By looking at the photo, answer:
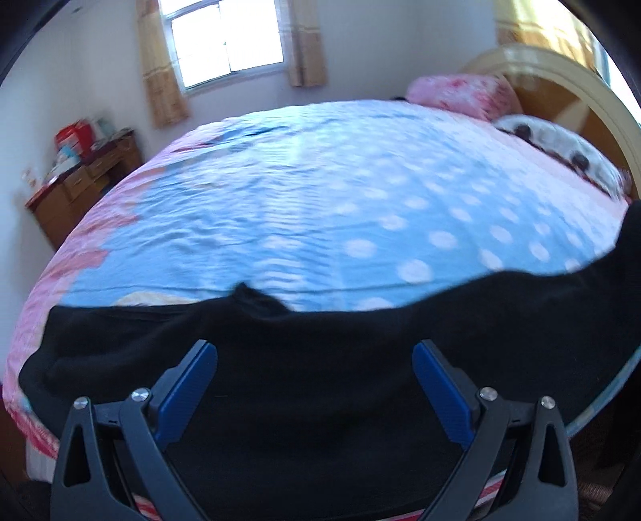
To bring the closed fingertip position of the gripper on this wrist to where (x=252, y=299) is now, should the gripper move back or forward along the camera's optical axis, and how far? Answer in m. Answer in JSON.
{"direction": "forward", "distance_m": 0.055}

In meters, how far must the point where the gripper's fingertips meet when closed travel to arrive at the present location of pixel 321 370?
0.031

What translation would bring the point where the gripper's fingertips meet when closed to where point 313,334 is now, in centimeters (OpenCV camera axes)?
(0.0, 0.5, 2.8)

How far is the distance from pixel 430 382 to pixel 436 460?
0.226 feet

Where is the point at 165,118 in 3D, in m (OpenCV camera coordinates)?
(-1.348, -1.416, 1.592)

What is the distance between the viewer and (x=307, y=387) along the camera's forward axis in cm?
14.1

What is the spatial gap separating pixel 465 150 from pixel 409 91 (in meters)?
1.038

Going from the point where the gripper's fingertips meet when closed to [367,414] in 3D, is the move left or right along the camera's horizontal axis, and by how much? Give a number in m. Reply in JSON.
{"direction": "right", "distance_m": 0.033}

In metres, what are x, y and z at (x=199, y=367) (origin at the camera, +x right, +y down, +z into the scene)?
(-0.048, 0.039, 0.089)

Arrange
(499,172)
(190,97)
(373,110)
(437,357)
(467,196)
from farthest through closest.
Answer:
(190,97)
(373,110)
(499,172)
(467,196)
(437,357)

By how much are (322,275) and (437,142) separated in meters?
0.494

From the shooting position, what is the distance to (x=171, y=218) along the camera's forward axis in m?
0.337

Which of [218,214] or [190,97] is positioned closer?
[218,214]

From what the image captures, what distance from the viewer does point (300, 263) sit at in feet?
0.761

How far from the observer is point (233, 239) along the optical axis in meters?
0.272

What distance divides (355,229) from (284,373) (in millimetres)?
171

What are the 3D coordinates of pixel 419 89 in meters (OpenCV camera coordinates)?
(0.601, -1.046, 1.004)

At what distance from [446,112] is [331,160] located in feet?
2.721

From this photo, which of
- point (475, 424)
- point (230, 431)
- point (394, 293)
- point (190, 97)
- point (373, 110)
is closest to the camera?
point (475, 424)

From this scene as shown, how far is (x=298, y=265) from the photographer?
23.0 centimetres

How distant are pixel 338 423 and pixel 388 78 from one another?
8.387ft

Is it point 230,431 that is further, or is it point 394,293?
point 394,293

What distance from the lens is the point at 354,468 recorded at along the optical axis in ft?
0.341

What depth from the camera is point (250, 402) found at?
0.135 meters

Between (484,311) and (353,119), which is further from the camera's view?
(353,119)

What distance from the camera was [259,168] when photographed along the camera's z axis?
0.430 m

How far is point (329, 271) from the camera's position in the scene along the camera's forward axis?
0.730 feet
